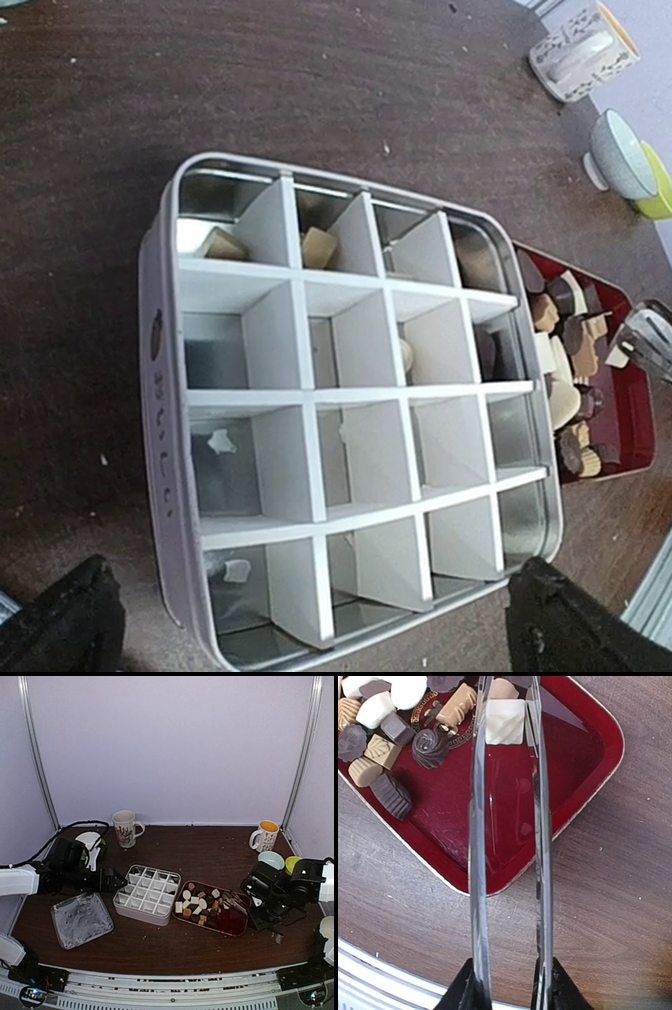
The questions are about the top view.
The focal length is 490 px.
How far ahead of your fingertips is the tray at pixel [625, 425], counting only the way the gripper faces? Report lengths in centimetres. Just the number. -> 24.4
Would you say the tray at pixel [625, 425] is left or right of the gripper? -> right
